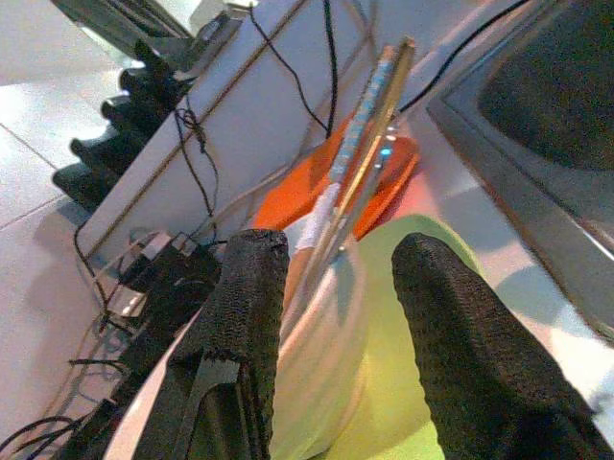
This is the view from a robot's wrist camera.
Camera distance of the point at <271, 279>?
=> 8.2 centimeters
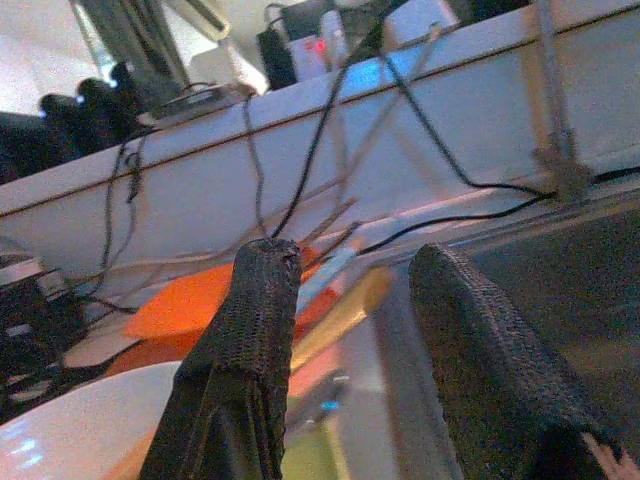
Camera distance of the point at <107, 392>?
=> 21.8 centimeters
